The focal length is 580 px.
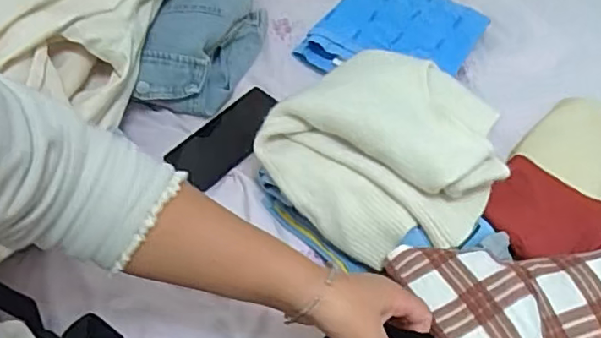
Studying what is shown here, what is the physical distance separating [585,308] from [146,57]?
55.7 centimetres

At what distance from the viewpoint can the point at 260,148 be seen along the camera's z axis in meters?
0.640

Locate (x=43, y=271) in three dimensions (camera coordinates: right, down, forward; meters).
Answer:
(-0.284, 0.114, 0.649)

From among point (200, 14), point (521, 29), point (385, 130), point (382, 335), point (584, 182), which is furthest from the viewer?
point (521, 29)

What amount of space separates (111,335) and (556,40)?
71.0cm

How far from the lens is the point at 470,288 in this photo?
520 mm

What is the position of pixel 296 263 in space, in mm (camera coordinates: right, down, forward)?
(-3, 68, 414)

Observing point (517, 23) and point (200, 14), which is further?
point (517, 23)

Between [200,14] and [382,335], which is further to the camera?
[200,14]

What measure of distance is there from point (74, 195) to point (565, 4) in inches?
32.17

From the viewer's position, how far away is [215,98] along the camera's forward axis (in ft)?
2.508

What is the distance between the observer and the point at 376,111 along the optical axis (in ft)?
2.029

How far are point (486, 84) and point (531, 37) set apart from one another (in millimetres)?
123

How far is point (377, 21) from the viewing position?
83.3 centimetres

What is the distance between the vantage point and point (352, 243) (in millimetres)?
606

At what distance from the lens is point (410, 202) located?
589 mm

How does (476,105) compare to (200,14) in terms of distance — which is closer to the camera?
(476,105)

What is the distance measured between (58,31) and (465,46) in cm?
53.1

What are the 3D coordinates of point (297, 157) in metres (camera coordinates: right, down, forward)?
(-0.003, -0.012, 0.631)

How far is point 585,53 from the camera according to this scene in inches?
32.10

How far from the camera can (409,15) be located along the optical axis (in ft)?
2.678

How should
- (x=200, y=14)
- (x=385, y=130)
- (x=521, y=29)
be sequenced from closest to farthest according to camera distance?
(x=385, y=130)
(x=200, y=14)
(x=521, y=29)

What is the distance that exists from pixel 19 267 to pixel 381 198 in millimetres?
407
